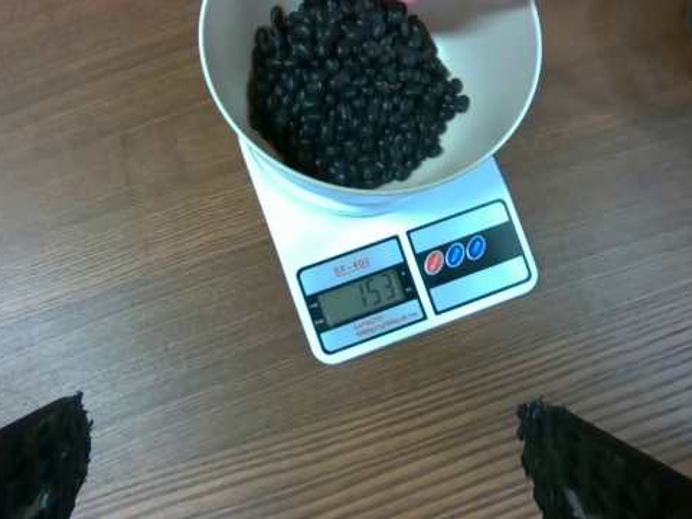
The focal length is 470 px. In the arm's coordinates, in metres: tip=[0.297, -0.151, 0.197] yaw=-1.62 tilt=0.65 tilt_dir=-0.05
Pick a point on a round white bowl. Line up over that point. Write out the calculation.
Round white bowl: pixel (483, 29)
Spot straight below the gripper: (313, 377)
Gap right in the picture ≈ 0.093 m
Gap up in the picture ≈ 0.197 m
Picture right, in the arm's axes = (cos(yaw), sin(yaw)) = (cos(-1.62), sin(-1.62)) = (-0.049, -0.999)
Picture up, in the arm's axes = (-sin(yaw), cos(yaw)) = (0.999, -0.049)
Move = gap right × picture right + gap up × picture up = 0.093 × (-0.049, -0.999) + 0.197 × (0.999, -0.049) = (0.192, -0.103) m
Goal = tip + move = (0.297, -0.151) + (0.192, -0.103) = (0.489, -0.254) m
Distance to move = √(0.192² + (-0.103)²) = 0.218 m
Lined up before the move (within 0.02 m)? 0.218 ≥ 0.02, so no
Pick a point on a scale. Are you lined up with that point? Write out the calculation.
Scale: pixel (397, 267)
Spot straight below the gripper: (313, 377)
Gap right in the picture ≈ 0.051 m
Gap up in the picture ≈ 0.069 m
Picture right, in the arm's axes = (cos(yaw), sin(yaw)) = (cos(-1.62), sin(-1.62)) = (-0.049, -0.999)
Picture up, in the arm's axes = (-sin(yaw), cos(yaw)) = (0.999, -0.049)
Move = gap right × picture right + gap up × picture up = 0.051 × (-0.049, -0.999) + 0.069 × (0.999, -0.049) = (0.066, -0.054) m
Goal = tip + move = (0.297, -0.151) + (0.066, -0.054) = (0.363, -0.205) m
Distance to move = √(0.066² + (-0.054)²) = 0.085 m
Lined up (within 0.02 m)? 0.085 ≥ 0.02, so no
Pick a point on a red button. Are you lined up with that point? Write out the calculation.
Red button: pixel (436, 258)
Spot straight below the gripper: (313, 377)
Gap right in the picture ≈ 0.075 m
Gap up in the picture ≈ 0.074 m
Picture right, in the arm's axes = (cos(yaw), sin(yaw)) = (cos(-1.62), sin(-1.62)) = (-0.049, -0.999)
Picture up, in the arm's axes = (-sin(yaw), cos(yaw)) = (0.999, -0.049)
Move = gap right × picture right + gap up × picture up = 0.075 × (-0.049, -0.999) + 0.074 × (0.999, -0.049) = (0.070, -0.079) m
Goal = tip + move = (0.297, -0.151) + (0.070, -0.079) = (0.367, -0.230) m
Distance to move = √(0.070² + (-0.079)²) = 0.106 m
Lined up (within 0.02 m)? 0.106 ≥ 0.02, so no
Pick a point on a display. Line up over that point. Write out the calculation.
Display: pixel (349, 302)
Spot straight below the gripper: (313, 377)
Gap right in the picture ≈ 0.022 m
Gap up in the picture ≈ 0.046 m
Picture right, in the arm's axes = (cos(yaw), sin(yaw)) = (cos(-1.62), sin(-1.62)) = (-0.049, -0.999)
Picture up, in the arm's axes = (-sin(yaw), cos(yaw)) = (0.999, -0.049)
Move = gap right × picture right + gap up × picture up = 0.022 × (-0.049, -0.999) + 0.046 × (0.999, -0.049) = (0.045, -0.024) m
Goal = tip + move = (0.297, -0.151) + (0.045, -0.024) = (0.342, -0.175) m
Distance to move = √(0.045² + (-0.024)²) = 0.051 m
Lined up before the move (within 0.02 m)? 0.051 ≥ 0.02, so no
